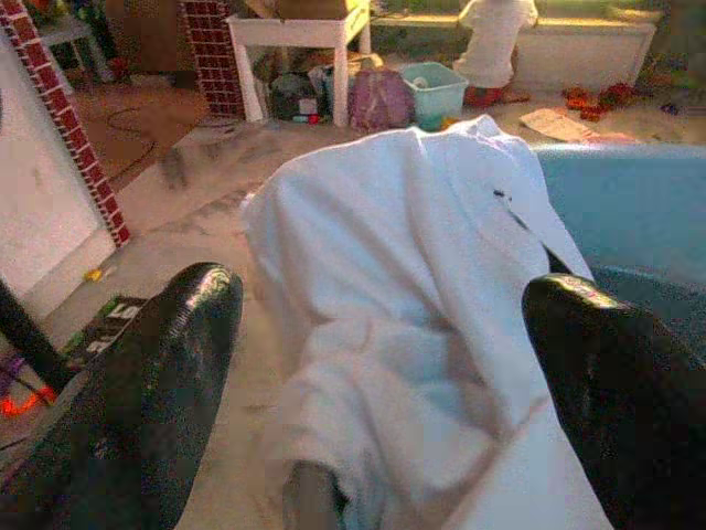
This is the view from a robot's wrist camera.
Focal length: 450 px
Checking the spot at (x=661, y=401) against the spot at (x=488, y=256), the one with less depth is the spot at (x=661, y=401).
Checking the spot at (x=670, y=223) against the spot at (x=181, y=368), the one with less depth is the spot at (x=181, y=368).
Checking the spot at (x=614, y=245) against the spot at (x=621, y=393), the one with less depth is the spot at (x=621, y=393).
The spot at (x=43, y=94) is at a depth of 100.3 cm.
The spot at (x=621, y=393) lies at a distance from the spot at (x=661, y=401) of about 0.6 cm.
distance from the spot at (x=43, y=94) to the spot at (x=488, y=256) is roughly 114.6 cm
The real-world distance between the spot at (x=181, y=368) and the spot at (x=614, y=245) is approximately 38.0 cm.
